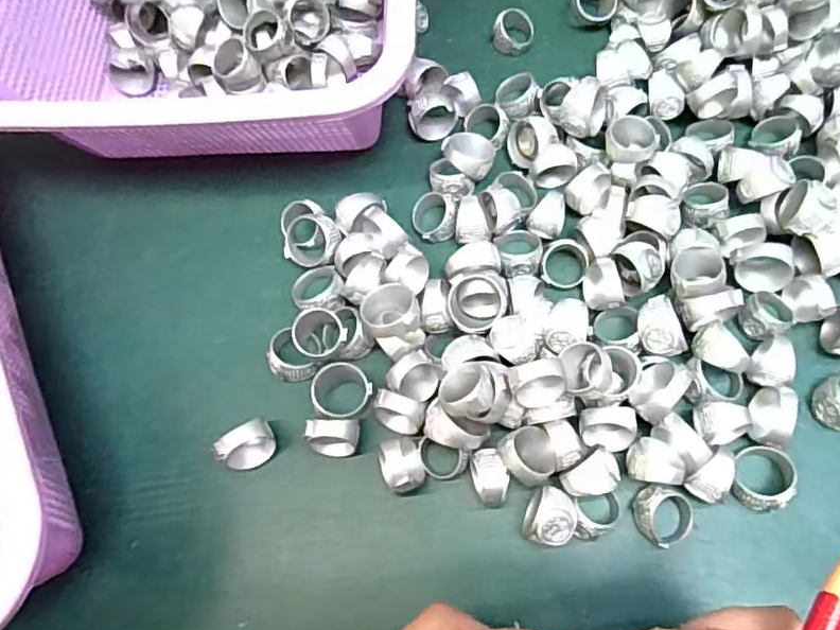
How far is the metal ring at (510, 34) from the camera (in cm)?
37.6
